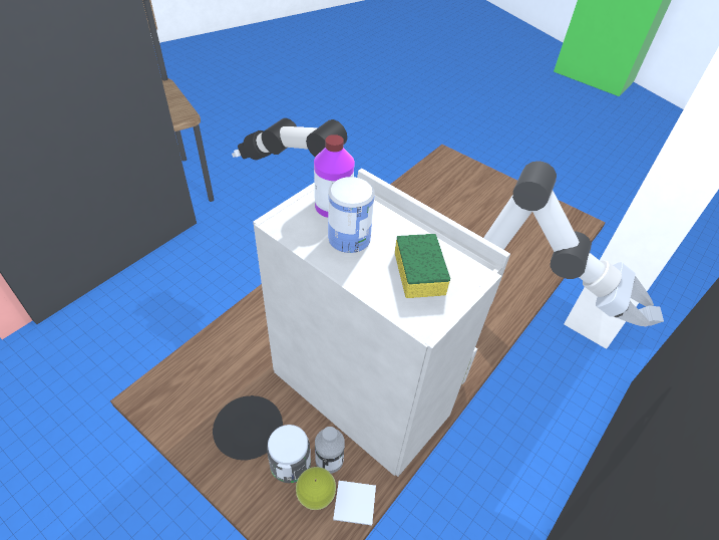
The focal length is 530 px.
### Need depth of pixel (231, 298) from the camera. Measure in cm. Number only.
225.5

### Which one is less deep in the scene, the sponge at (421, 266) or the block at (653, 314)?
sponge

### What distance separates the can at (350, 214) from the tile at (354, 503), in cm? Number only.
63.0

### Camera distance of the tile at (354, 503), in cm? Number only.
110.1

